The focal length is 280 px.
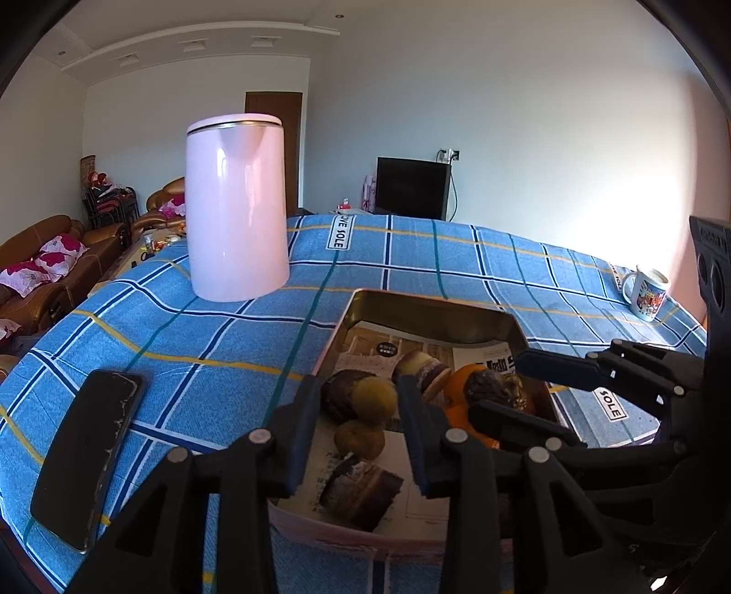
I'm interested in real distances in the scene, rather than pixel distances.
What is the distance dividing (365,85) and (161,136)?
2.81 meters

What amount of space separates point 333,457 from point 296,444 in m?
0.09

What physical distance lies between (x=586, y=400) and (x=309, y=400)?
0.25 meters

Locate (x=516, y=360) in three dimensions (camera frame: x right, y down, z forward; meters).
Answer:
(0.096, 0.029, 0.147)

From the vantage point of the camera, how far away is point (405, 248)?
1.403ft

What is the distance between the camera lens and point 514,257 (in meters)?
0.43

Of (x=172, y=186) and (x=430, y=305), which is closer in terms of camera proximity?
(x=430, y=305)

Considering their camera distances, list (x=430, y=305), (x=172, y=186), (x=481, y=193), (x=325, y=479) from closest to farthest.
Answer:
(x=325, y=479) < (x=430, y=305) < (x=481, y=193) < (x=172, y=186)

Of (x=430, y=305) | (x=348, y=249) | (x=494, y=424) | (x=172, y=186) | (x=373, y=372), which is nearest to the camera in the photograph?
(x=494, y=424)

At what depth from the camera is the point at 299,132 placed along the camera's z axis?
3.62 m

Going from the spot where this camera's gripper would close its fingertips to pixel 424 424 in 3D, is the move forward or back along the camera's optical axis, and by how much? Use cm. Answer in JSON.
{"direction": "back", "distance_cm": 4.7}

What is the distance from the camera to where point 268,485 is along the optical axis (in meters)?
0.06

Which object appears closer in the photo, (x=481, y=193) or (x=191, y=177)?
(x=191, y=177)

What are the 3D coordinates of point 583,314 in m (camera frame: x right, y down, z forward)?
(0.355, 0.003, 0.334)

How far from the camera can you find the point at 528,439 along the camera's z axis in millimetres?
89

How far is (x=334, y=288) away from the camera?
34.5 cm

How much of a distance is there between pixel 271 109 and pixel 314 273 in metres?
4.28

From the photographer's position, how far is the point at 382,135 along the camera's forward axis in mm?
2119

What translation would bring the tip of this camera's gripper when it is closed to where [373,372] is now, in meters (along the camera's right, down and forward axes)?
(0.013, 0.013, 0.090)

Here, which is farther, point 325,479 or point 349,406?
point 349,406

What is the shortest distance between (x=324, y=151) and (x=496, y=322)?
3.70 metres

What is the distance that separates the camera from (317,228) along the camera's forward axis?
445mm

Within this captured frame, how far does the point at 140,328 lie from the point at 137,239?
324.5 centimetres

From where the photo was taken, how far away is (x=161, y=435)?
141mm

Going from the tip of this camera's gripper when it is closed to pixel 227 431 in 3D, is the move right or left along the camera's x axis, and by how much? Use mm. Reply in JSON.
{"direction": "left", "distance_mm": 83}

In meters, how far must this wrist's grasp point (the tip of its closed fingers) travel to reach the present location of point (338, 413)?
0.04

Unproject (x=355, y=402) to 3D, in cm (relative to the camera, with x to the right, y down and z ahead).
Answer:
(-0.1, 5.0, 15.1)
